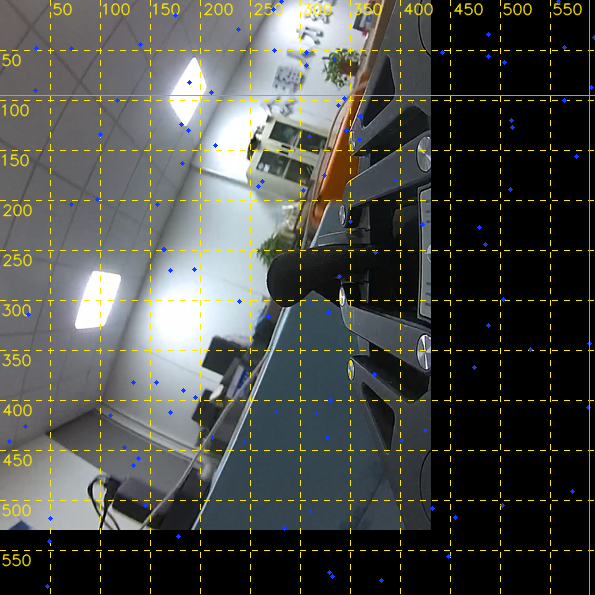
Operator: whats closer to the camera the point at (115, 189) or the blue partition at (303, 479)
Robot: The blue partition at (303, 479).
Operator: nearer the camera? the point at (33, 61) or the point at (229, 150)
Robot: The point at (33, 61).
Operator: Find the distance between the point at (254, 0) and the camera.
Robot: Approx. 11.5 ft.
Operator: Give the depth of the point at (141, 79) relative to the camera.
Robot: Approx. 8.0 ft.
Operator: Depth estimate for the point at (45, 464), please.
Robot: Approx. 8.0 ft.
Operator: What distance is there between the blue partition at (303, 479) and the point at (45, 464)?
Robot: Approx. 10.6 ft.
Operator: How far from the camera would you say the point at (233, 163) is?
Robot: Approx. 13.1 ft.
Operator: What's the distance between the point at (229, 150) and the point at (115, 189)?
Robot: Approx. 5.8 ft.
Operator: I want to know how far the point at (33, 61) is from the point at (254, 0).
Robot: Approx. 11.6 ft.
